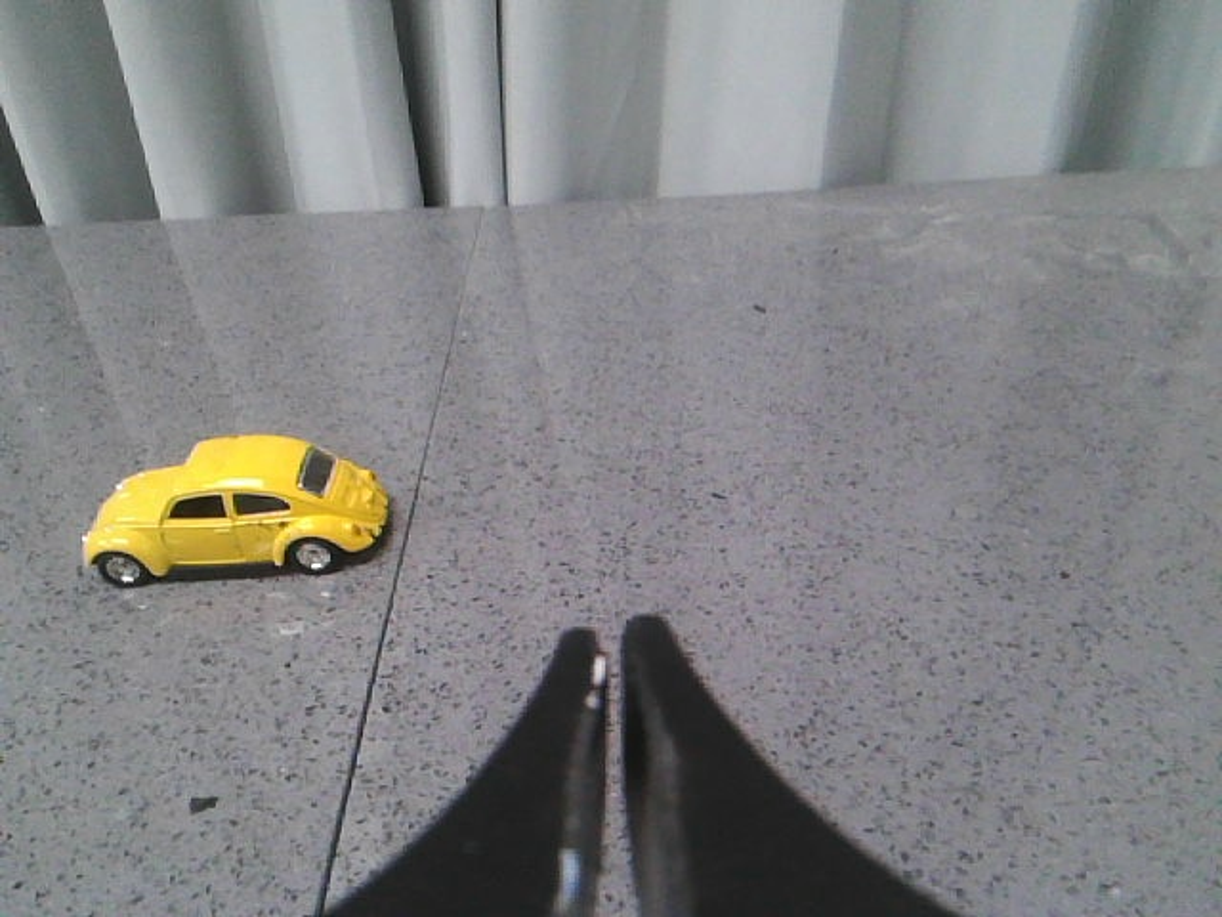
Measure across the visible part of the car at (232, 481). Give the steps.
Physical size ~ 4.7 cm
Opposite edges: (229, 436), (238, 561)
Apparent size = sqrt((238 - 229)**2 + (561 - 436)**2) = 125 px
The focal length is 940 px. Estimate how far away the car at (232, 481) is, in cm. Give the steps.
Distance = focal length * physical size / apparent size = 940 * 4.7 / 125 = 35.3 cm
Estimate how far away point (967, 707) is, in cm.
28.5
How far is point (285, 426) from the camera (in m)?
0.435
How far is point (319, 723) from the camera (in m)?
0.291
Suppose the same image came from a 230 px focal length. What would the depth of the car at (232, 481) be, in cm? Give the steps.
Distance = focal length * physical size / apparent size = 230 * 4.7 / 125 = 8.6 cm
